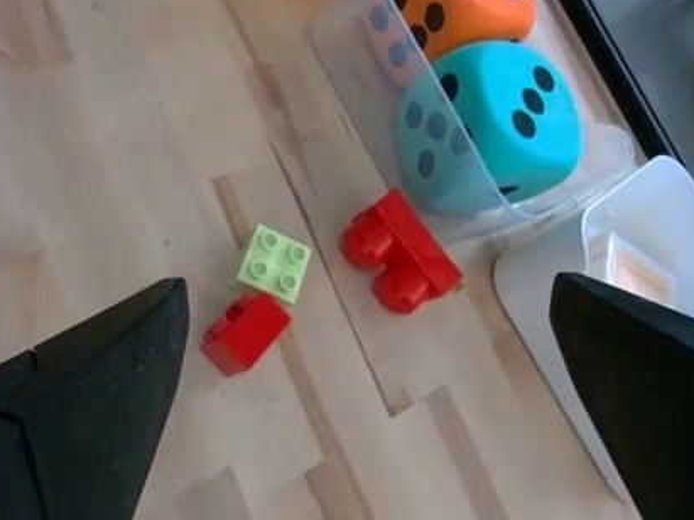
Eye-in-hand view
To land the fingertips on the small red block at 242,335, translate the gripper 5.1 centimetres left, 8.0 centimetres down and 11.2 centimetres forward.
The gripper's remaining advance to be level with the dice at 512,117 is 19.9 centimetres.
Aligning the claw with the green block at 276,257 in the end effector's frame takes 3.9 centimetres left and 6.2 centimetres down.
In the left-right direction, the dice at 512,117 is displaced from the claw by 8.5 centimetres right.
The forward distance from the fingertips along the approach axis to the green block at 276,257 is 15.5 centimetres.
